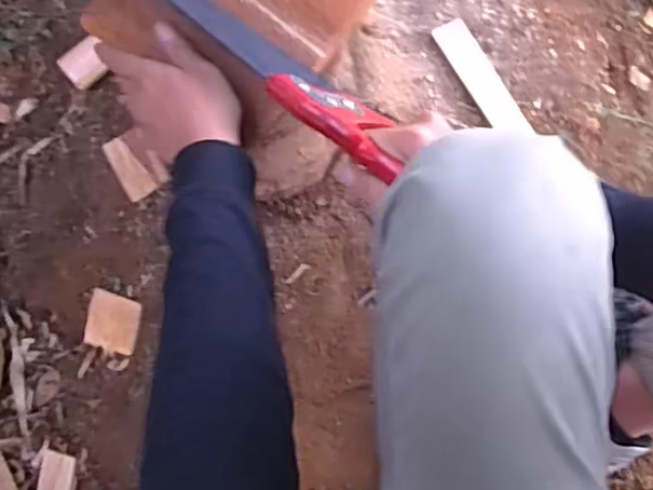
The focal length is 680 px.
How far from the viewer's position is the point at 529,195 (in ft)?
0.957

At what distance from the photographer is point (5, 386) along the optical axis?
0.875m

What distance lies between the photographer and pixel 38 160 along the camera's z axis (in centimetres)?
82.0

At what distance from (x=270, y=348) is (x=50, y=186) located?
0.465 metres

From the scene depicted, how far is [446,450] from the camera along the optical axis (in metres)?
0.334

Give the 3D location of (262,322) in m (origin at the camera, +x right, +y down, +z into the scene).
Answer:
(-0.035, 0.048, 0.456)

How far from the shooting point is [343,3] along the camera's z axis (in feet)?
1.908

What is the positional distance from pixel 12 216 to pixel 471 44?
553mm

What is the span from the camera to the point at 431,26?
0.753m

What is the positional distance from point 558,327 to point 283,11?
39.8 centimetres

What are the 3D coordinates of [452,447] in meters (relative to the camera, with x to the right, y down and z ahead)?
(0.065, 0.098, 0.331)

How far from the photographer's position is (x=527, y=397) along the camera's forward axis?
306 mm

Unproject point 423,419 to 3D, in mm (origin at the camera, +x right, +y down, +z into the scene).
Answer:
(51, 84, 334)

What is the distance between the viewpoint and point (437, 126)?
0.477 metres

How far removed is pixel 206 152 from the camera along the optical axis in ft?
1.682
